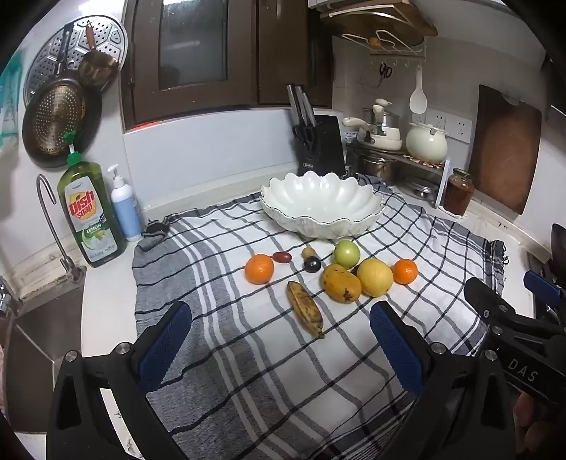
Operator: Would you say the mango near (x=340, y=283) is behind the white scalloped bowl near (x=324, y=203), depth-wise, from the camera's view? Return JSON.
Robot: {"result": false}
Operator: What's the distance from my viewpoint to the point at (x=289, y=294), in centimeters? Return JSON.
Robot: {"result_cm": 30.7}
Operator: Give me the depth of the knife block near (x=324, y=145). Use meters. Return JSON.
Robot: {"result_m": 0.603}
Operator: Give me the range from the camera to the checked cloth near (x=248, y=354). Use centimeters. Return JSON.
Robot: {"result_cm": 24.0}
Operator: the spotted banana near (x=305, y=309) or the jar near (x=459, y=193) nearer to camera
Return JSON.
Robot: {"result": "spotted banana"}
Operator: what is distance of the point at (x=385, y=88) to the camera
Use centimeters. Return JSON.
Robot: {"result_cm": 61.3}
